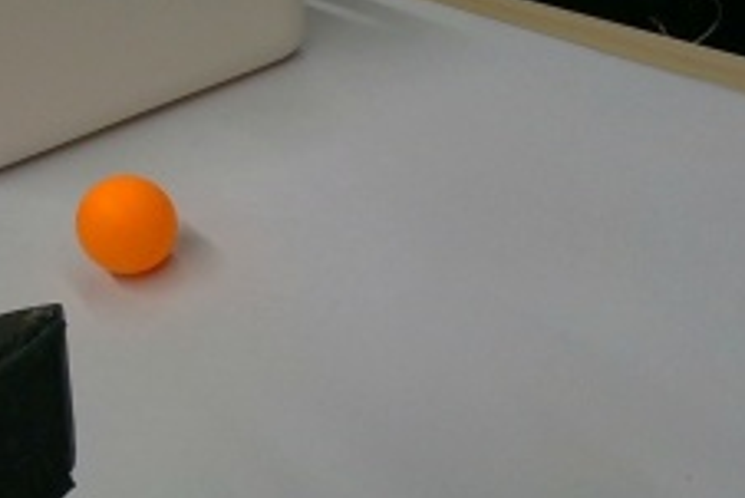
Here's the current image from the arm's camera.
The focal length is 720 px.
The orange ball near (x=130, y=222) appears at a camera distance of 0.280 m.
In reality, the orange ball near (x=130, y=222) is 0.038 m wide.
